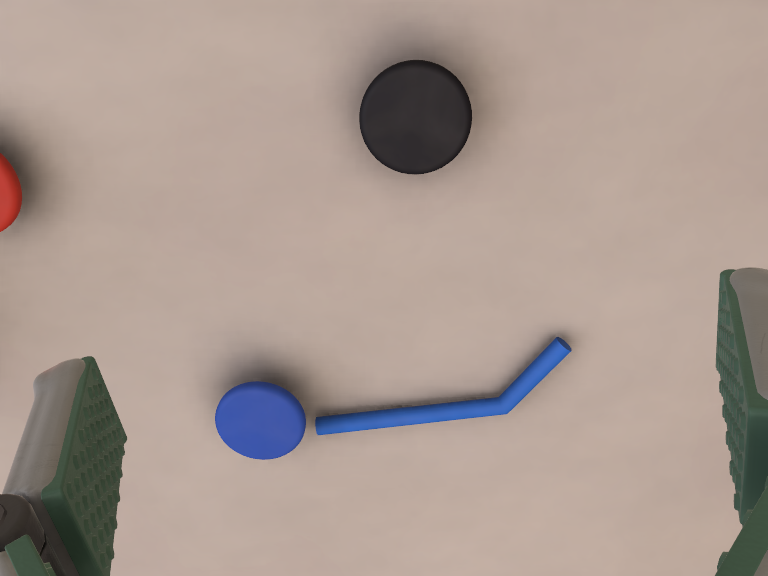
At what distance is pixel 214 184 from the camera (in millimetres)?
381

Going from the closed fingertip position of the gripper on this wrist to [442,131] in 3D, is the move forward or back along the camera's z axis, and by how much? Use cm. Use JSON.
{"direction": "forward", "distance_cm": 18.1}

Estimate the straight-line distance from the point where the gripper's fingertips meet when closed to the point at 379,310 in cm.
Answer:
25.6

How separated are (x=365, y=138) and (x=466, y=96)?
5.3 centimetres

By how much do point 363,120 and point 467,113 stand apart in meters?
0.051

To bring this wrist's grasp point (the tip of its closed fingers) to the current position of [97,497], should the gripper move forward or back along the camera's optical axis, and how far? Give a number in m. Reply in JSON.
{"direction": "back", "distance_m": 0.026}

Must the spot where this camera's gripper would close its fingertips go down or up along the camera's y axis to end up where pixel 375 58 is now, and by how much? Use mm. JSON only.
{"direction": "up", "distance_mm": 134}

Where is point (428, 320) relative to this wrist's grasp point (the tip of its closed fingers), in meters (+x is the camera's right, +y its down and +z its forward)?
(0.023, 0.003, 0.258)

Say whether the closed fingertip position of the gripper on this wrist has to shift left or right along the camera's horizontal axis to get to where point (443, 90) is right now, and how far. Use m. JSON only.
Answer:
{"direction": "right", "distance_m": 0.025}

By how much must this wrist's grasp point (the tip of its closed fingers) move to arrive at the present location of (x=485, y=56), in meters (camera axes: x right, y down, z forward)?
(0.048, -0.134, 0.190)

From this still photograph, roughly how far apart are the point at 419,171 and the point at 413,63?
0.173 feet

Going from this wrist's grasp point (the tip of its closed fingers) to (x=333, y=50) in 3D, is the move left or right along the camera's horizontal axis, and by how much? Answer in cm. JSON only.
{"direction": "left", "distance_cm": 3.0}

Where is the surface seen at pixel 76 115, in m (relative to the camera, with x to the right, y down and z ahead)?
(-0.165, -0.092, 0.367)

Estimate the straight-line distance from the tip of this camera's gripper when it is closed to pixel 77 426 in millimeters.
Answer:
69

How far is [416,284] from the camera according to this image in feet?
1.328

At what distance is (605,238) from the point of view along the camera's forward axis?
15.30 inches

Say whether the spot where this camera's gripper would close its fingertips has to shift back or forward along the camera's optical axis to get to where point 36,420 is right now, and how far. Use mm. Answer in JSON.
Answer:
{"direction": "back", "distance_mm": 21}

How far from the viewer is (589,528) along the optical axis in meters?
0.484

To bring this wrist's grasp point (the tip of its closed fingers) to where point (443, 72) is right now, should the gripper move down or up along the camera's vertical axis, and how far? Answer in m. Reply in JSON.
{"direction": "up", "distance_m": 0.119}

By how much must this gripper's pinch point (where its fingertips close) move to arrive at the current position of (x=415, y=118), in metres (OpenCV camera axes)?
(0.011, -0.099, 0.178)
